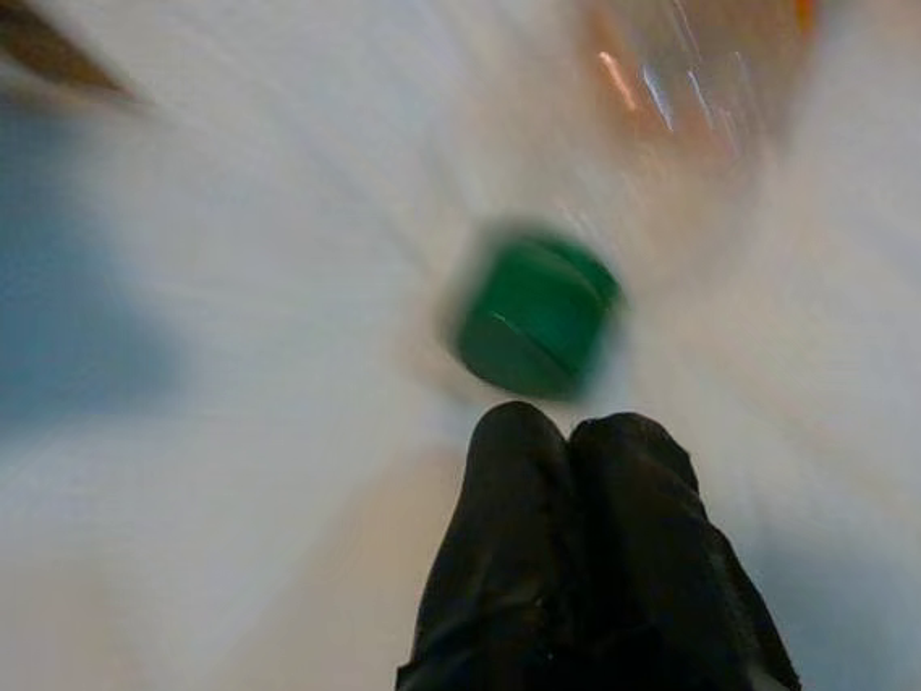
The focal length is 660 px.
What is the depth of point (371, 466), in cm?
12.2
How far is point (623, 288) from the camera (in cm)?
14.1
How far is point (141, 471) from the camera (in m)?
0.123
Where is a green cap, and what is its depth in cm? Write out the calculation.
Position in the image: (536, 317)
Edge pixels: (474, 286), (600, 345)
Span in pixels = sqrt((600 - 474)^2 + (345 - 286)^2) = 139 px
Real span ≈ 2.6 cm
Depth = focal length * real span / span in pixels = 660 * 2.6 / 139 = 12.3 cm
